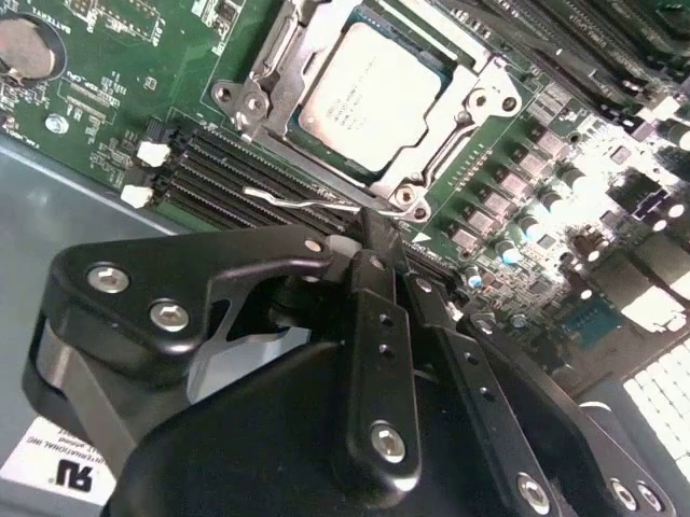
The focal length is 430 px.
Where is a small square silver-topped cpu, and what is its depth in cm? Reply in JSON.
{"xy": [368, 105], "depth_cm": 15.8}
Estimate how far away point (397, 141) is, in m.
0.17
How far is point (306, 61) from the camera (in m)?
0.15
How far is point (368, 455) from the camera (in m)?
0.06
